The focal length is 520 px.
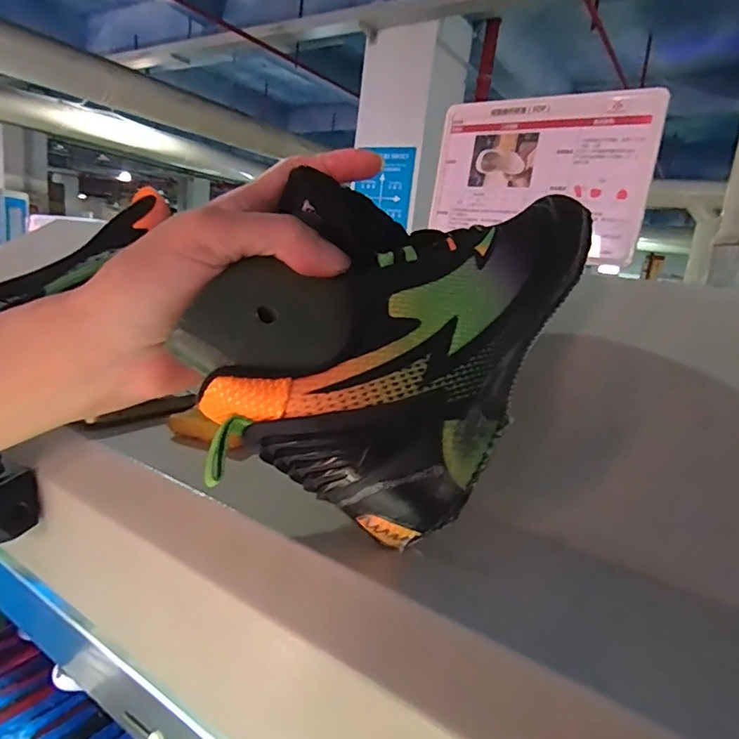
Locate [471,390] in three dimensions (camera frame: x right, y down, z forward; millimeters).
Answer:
(39, 8, 200)

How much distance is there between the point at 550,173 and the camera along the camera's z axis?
69.8 centimetres

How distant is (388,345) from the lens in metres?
0.196

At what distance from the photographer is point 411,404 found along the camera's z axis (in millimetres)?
188

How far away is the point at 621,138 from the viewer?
65.0 cm

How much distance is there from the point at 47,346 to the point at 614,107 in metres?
0.704

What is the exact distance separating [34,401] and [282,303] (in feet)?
0.373

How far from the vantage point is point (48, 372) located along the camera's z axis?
206mm

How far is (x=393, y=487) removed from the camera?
184 millimetres

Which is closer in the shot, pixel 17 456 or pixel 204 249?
pixel 204 249

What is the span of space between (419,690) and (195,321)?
0.478ft

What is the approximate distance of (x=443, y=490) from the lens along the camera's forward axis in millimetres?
185

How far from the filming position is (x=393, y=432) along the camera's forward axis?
18.3 cm

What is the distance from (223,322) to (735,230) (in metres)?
0.469

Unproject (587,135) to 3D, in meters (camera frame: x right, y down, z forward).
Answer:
(0.281, -0.301, 0.671)

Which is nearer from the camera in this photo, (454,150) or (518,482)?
(518,482)

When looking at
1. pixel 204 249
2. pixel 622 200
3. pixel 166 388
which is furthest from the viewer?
pixel 622 200

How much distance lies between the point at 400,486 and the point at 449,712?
0.229ft

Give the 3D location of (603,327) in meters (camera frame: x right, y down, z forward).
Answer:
(0.153, -0.027, 0.340)

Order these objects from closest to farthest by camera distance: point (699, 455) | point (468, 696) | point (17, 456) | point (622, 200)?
point (468, 696)
point (699, 455)
point (17, 456)
point (622, 200)

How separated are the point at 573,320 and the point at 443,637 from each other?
24.4 centimetres

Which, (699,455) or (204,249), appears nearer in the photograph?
(204,249)

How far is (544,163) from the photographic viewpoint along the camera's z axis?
701 millimetres
